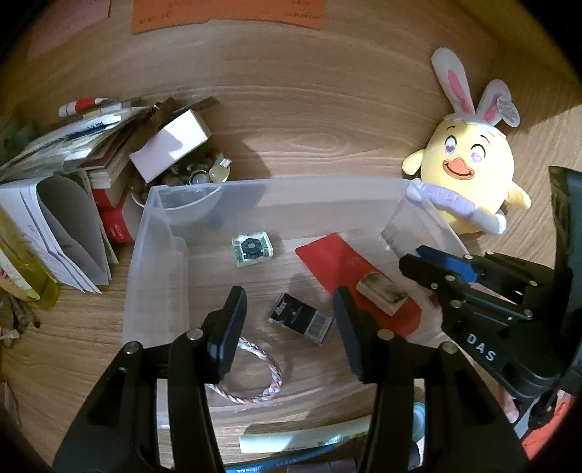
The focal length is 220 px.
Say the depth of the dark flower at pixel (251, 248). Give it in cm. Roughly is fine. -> 20
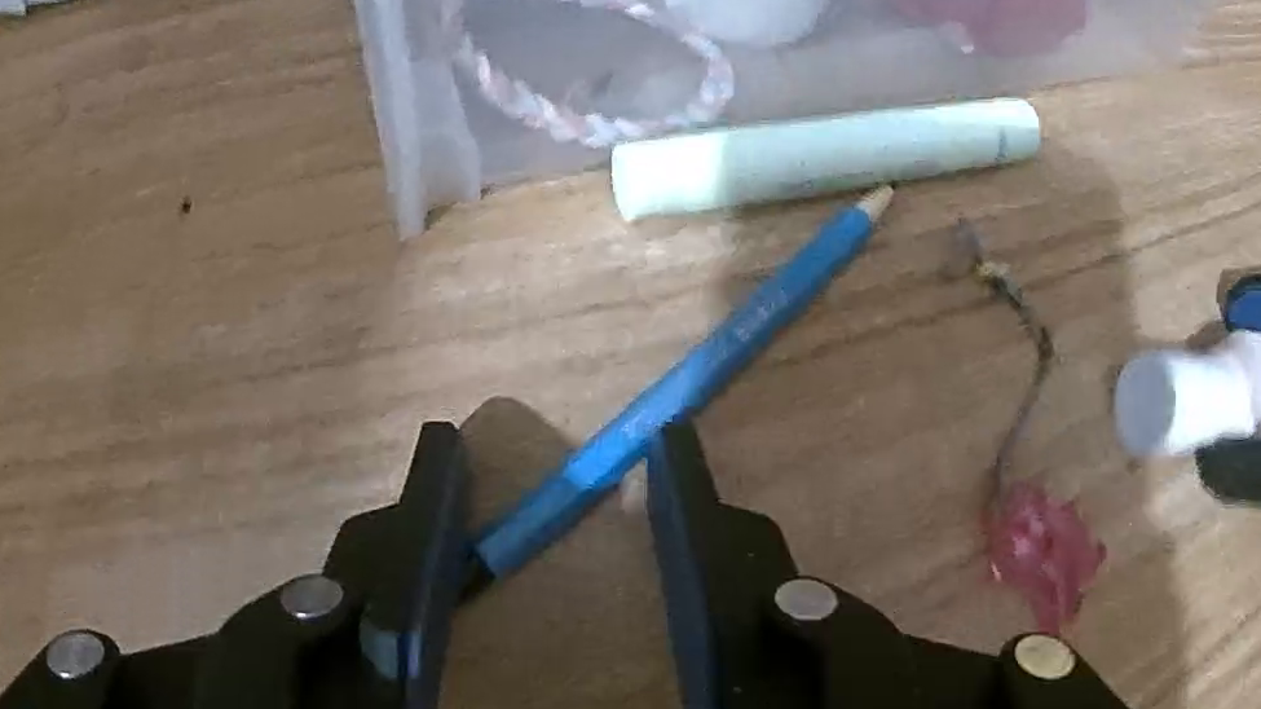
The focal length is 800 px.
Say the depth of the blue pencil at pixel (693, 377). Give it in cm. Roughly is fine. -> 14
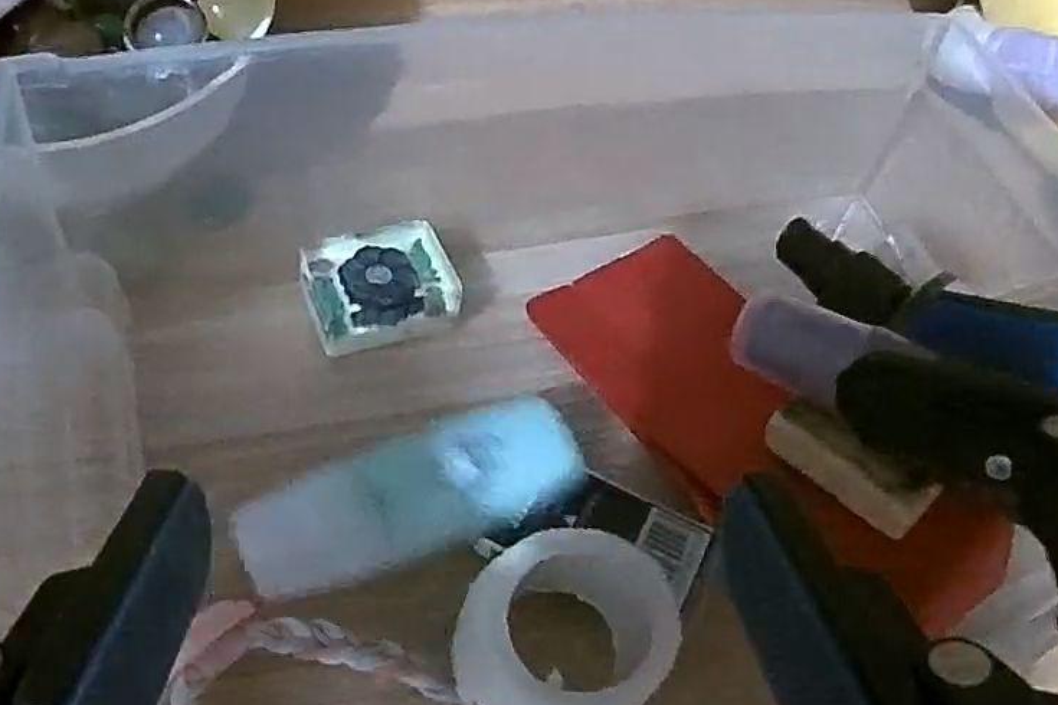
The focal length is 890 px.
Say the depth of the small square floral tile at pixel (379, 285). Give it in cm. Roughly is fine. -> 21
